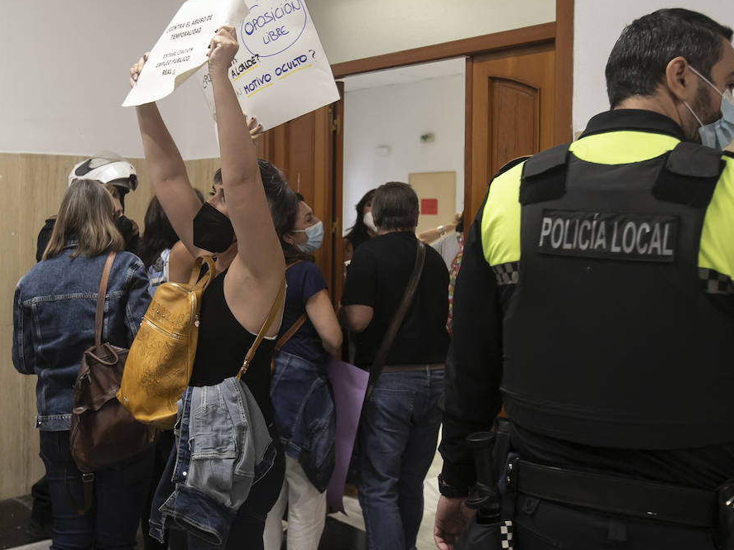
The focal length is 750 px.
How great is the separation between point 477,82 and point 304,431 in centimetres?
174

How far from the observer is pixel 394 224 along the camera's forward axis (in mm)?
3119

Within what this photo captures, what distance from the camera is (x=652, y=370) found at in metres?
1.32

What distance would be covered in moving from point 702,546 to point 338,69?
3.24 m

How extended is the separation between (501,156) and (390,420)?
1267 millimetres

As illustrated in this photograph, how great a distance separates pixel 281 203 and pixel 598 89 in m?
1.54

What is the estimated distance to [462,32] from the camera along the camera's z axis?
11.5ft

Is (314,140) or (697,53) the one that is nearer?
(697,53)

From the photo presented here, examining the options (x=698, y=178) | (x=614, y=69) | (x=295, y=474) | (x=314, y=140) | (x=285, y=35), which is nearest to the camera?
(x=698, y=178)

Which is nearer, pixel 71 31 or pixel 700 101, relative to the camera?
pixel 700 101

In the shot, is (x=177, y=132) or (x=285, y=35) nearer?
(x=285, y=35)

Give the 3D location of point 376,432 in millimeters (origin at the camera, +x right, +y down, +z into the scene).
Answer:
(32, 638, 3082)

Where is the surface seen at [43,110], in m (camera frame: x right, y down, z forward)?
(-1.93, -0.98, 4.28)

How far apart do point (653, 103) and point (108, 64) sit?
3887 mm

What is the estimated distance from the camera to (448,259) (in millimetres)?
4704

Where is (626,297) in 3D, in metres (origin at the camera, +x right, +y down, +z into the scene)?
(0.44, 0.04, 1.33)

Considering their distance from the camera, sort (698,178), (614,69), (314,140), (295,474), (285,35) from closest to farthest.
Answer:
(698,178) < (614,69) < (285,35) < (295,474) < (314,140)

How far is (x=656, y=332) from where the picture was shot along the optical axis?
1314 mm

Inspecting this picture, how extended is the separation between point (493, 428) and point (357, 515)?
241 centimetres

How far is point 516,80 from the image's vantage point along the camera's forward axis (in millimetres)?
3314

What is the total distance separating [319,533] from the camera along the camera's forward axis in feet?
9.81

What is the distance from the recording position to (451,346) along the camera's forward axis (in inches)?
63.8

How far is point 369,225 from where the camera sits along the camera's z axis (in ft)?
13.3
